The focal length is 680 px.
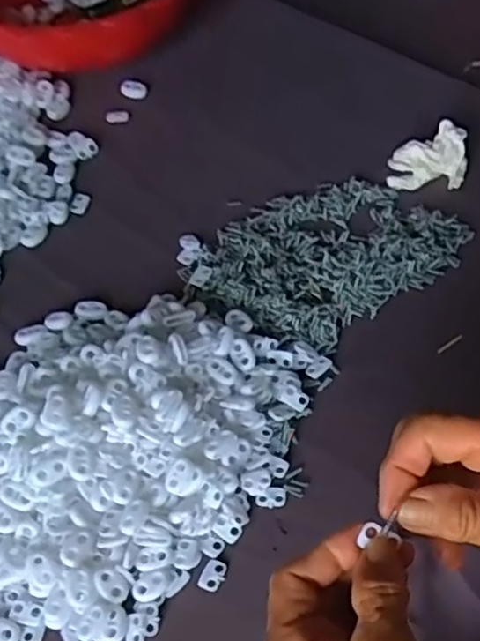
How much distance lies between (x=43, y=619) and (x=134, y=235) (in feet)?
0.992

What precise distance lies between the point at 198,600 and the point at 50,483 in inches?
4.32

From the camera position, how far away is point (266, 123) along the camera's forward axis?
2.131ft

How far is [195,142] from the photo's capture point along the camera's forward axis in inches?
25.50

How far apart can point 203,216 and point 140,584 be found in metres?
0.308

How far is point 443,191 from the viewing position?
1.875 feet

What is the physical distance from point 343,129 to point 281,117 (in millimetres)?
56

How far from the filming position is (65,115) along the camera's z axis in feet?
2.196

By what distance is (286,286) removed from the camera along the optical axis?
1.693 feet

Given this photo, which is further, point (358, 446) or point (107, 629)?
point (358, 446)

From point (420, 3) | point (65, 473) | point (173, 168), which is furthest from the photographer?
point (420, 3)

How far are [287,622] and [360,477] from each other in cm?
18.2

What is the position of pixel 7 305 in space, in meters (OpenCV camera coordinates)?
(-0.163, -0.004, 0.539)

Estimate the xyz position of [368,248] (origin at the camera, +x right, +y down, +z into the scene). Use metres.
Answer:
(0.099, -0.051, 0.533)

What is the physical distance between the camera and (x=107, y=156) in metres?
0.636

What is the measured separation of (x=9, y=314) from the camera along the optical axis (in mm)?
533

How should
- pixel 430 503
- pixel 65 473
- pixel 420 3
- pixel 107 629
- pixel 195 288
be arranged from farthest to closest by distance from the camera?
1. pixel 420 3
2. pixel 195 288
3. pixel 65 473
4. pixel 107 629
5. pixel 430 503

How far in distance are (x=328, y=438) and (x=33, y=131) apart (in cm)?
37.2

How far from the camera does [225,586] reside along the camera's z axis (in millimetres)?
385

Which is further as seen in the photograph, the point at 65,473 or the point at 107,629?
the point at 65,473

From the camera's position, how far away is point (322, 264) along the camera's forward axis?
52.9cm

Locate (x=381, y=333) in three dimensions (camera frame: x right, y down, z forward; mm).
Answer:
(103, 11, 496)

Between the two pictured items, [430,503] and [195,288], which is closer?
[430,503]
